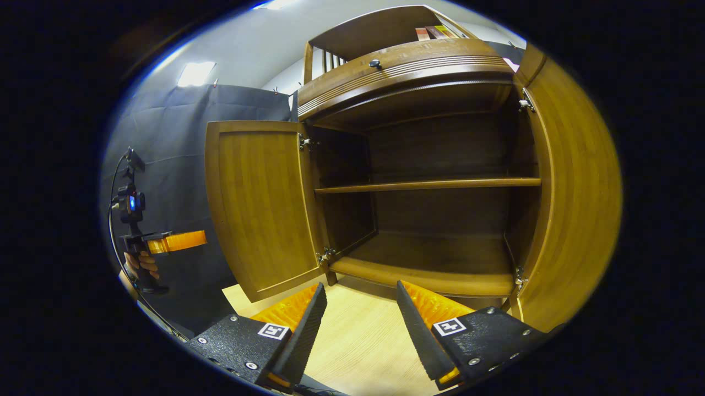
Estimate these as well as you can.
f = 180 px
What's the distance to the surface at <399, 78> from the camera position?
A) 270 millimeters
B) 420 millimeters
A

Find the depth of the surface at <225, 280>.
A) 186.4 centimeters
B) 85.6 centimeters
B

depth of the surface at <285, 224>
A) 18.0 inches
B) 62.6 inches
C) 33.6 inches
A

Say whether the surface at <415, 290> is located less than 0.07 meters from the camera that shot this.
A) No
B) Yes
A

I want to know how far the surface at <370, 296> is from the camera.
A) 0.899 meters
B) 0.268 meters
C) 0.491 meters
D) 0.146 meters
C

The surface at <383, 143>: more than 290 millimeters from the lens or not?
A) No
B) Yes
B

